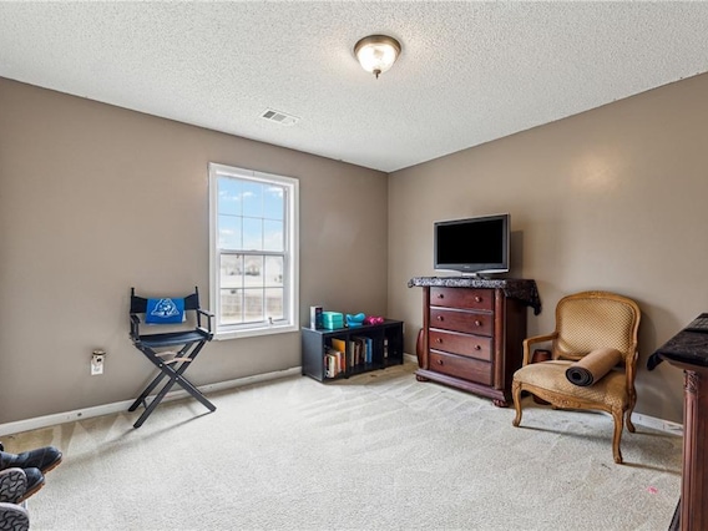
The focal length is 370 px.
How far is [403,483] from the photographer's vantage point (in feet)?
6.60

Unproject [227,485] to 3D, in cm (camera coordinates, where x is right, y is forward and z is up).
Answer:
(-68, 203, -119)

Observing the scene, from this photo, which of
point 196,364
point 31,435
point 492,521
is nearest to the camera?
point 492,521

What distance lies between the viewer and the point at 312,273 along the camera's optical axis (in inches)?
168

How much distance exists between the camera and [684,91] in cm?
249

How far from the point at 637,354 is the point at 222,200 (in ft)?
12.5

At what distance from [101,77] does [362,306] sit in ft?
10.9

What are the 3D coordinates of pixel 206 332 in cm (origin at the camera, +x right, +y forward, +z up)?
(-126, 322, -57)

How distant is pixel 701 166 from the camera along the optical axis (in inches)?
95.4

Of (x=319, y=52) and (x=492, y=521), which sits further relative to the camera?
(x=319, y=52)

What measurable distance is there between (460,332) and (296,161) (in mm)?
2543

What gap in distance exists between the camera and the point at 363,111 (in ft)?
10.2

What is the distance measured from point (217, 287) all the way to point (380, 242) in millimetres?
2190

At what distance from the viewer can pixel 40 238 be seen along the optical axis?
111 inches

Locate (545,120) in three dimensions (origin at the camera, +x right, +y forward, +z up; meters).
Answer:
(1.72, 3.21, 1.30)

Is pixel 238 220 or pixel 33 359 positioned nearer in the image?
pixel 33 359

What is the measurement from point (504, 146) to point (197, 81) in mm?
2807

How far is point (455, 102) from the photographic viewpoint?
2.92 metres

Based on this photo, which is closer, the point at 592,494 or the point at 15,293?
the point at 592,494

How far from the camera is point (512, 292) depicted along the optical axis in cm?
313

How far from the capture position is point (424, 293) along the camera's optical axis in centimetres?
384

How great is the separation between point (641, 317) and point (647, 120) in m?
1.49

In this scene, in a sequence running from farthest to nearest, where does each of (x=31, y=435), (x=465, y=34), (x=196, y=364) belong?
(x=196, y=364)
(x=31, y=435)
(x=465, y=34)
